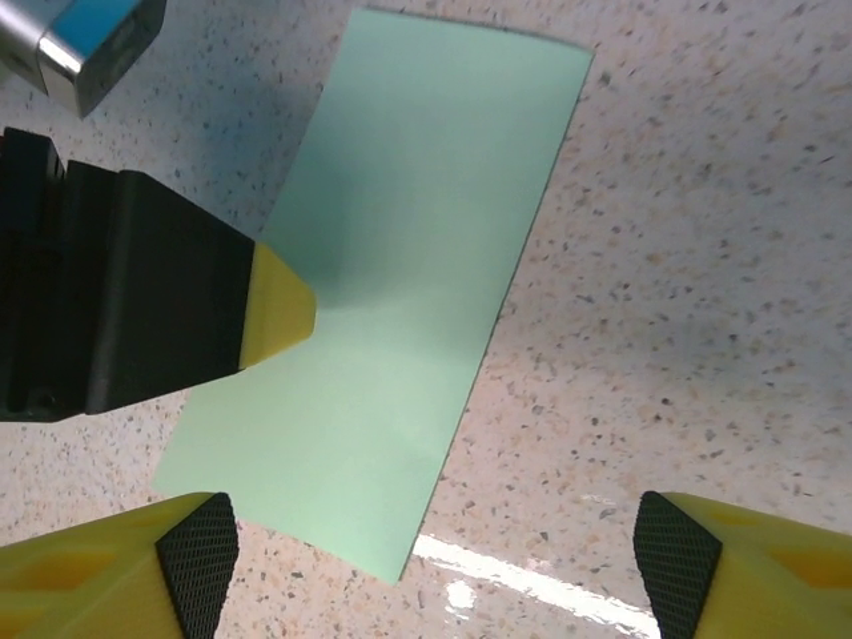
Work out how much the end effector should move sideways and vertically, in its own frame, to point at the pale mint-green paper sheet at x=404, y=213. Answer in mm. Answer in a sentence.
The in-plane displacement from the gripper axis to the pale mint-green paper sheet at x=404, y=213 amounts to 11 mm to the left and 24 mm up.
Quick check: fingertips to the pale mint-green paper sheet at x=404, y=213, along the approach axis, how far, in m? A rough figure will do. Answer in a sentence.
The approach-axis offset between the TCP and the pale mint-green paper sheet at x=404, y=213 is 0.12 m.
